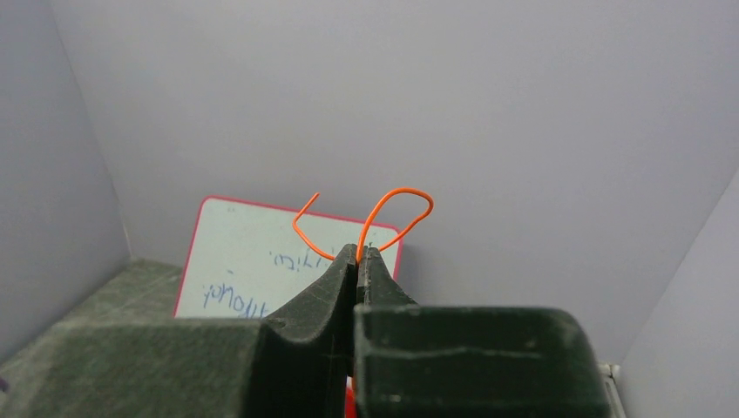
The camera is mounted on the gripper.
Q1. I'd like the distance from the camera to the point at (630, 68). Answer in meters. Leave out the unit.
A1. 0.539

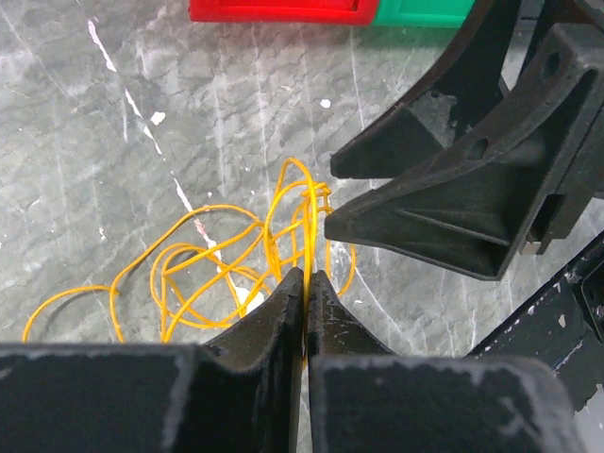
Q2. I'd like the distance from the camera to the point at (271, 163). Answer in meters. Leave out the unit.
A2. 0.270

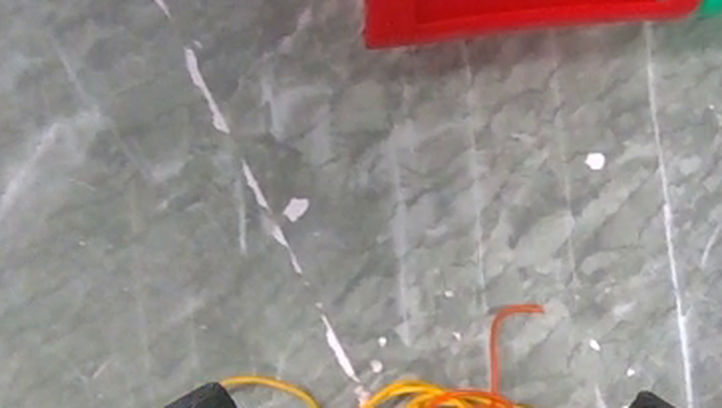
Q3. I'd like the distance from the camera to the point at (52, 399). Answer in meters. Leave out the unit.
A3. 0.277

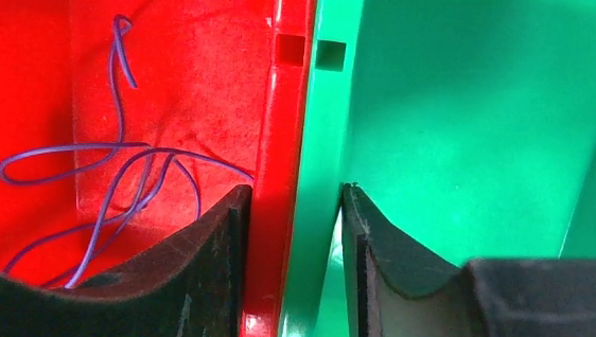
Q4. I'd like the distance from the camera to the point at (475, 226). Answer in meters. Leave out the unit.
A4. 0.199

